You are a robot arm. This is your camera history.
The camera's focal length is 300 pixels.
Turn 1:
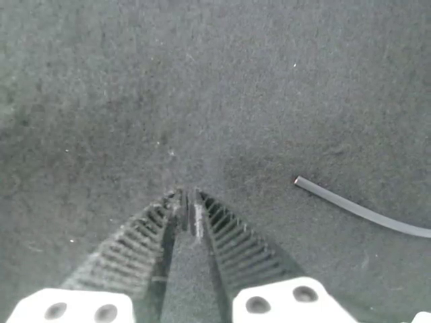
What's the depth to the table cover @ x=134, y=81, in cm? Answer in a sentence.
Looking through the camera, the table cover @ x=134, y=81 is about 14.4 cm away.
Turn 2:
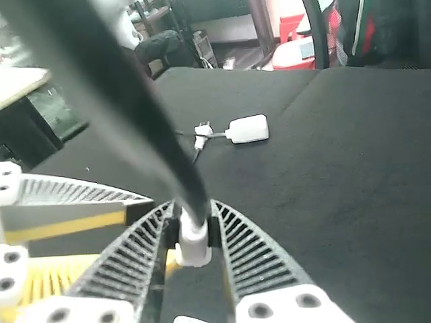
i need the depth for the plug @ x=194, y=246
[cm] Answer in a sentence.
The distance between the lens and the plug @ x=194, y=246 is 11.5 cm.
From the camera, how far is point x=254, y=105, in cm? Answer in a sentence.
The camera is separated from point x=254, y=105 by 45.4 cm.
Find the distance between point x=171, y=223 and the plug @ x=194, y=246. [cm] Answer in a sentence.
A straight line from point x=171, y=223 to the plug @ x=194, y=246 would be 1.3 cm long.
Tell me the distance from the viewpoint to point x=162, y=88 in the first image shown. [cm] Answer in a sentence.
Point x=162, y=88 in the first image shown is at a depth of 14.5 cm.
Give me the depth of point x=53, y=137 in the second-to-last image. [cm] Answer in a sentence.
Measured from the camera, point x=53, y=137 in the second-to-last image is 14.9 cm away.
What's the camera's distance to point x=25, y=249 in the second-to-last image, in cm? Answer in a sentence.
Looking through the camera, point x=25, y=249 in the second-to-last image is about 15.9 cm away.
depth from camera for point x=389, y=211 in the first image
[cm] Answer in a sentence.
Point x=389, y=211 in the first image lies at roughly 15.6 cm from the camera.
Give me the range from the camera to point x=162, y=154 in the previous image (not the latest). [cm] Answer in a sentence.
The depth of point x=162, y=154 in the previous image (not the latest) is 15.0 cm.
